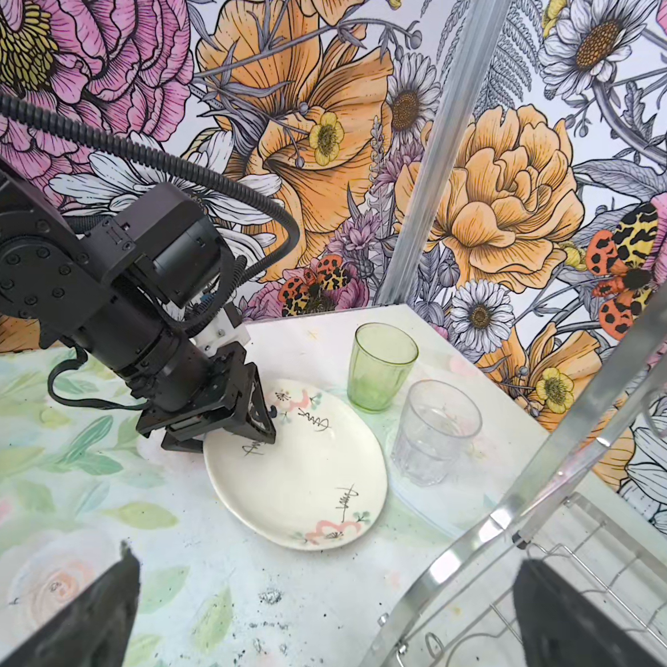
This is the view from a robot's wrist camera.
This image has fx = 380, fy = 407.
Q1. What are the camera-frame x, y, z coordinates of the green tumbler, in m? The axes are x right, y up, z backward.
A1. (0.062, -0.003, -0.457)

